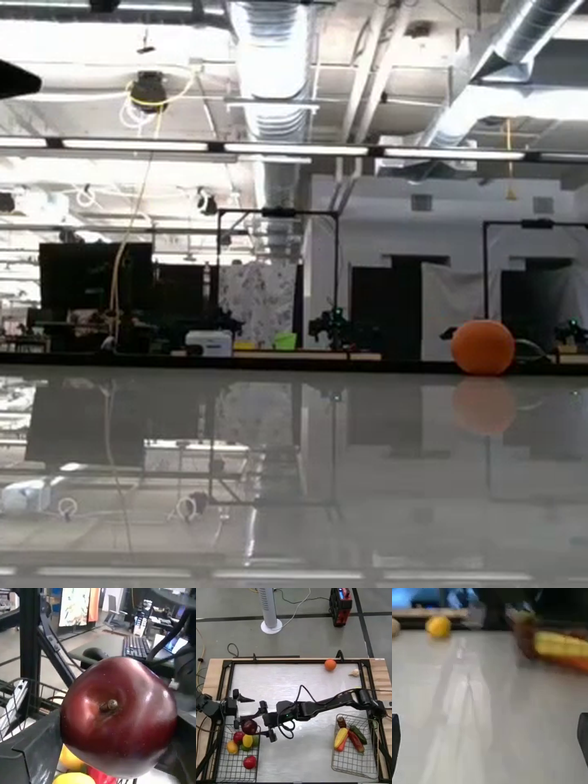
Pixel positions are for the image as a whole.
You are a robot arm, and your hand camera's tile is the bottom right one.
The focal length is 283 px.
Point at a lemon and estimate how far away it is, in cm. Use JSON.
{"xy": [438, 626], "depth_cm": 69.9}
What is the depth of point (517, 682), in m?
0.535
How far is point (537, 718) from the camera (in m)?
0.444
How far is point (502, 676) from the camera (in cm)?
55.5
